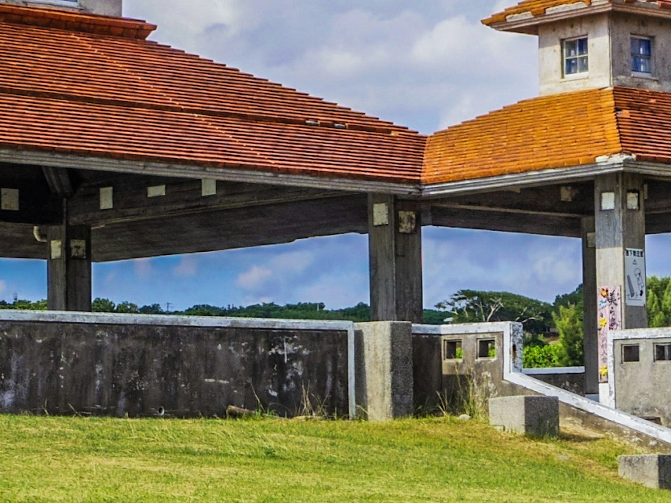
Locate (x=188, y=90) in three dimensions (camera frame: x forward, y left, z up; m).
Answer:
(25.47, 2.03, 2.23)

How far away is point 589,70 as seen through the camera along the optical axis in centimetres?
2992

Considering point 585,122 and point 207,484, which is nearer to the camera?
point 207,484

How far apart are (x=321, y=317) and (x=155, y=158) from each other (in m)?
26.1

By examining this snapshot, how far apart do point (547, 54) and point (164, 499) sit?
18.7m

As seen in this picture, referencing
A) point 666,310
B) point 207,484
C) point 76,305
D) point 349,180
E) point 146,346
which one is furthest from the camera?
point 666,310

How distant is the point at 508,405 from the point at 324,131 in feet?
22.5

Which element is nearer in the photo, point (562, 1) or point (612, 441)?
point (612, 441)

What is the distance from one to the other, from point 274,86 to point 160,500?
48.9ft

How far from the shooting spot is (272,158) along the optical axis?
2364 centimetres

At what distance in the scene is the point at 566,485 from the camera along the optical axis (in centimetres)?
1648

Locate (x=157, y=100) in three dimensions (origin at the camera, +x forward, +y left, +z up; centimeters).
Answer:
(2430, 235, 199)

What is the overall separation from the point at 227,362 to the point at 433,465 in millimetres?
4497

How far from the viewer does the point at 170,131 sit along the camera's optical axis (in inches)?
916

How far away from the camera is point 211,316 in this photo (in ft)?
73.0

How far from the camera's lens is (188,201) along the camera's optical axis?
88.1ft

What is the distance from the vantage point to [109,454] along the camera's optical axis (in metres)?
16.0

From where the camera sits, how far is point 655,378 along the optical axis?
22.1 meters

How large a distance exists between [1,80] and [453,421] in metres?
6.93

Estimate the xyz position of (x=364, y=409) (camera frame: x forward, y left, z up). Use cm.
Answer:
(2180, -33, -185)

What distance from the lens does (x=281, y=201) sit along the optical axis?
90.1 feet

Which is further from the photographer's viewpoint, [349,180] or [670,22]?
[670,22]

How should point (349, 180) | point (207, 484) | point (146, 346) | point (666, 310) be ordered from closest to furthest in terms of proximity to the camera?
point (207, 484), point (146, 346), point (349, 180), point (666, 310)
